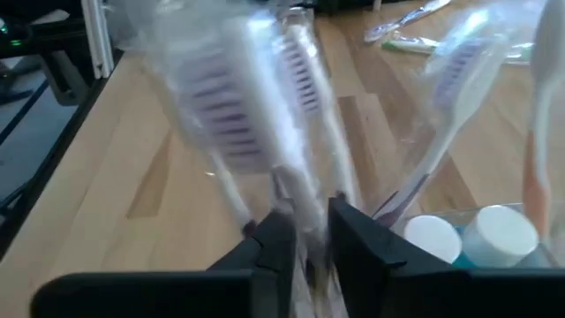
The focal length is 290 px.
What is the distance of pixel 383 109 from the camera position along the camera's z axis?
30.7cm

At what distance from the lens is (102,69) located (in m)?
0.41

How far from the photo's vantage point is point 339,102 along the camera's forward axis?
1.053ft

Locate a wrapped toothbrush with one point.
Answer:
(291, 132)

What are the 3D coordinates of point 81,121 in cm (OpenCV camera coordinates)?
(-25.7, -4.7, 35.2)

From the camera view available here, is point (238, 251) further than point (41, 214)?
No

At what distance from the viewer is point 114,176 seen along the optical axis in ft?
0.94

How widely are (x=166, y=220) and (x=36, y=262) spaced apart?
0.354 feet

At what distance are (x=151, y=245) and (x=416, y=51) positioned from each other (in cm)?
37.2

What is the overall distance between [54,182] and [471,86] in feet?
1.19

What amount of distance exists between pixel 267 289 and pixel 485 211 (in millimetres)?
118

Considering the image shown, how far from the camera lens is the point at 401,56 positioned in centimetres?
36.3

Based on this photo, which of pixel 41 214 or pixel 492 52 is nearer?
pixel 492 52

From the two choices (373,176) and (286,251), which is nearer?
(286,251)

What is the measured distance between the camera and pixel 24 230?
0.26 m

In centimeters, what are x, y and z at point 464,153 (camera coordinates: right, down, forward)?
(16.0, -0.5, 25.7)

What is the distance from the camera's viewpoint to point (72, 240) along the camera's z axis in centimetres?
24.3

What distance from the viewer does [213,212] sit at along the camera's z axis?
0.810ft
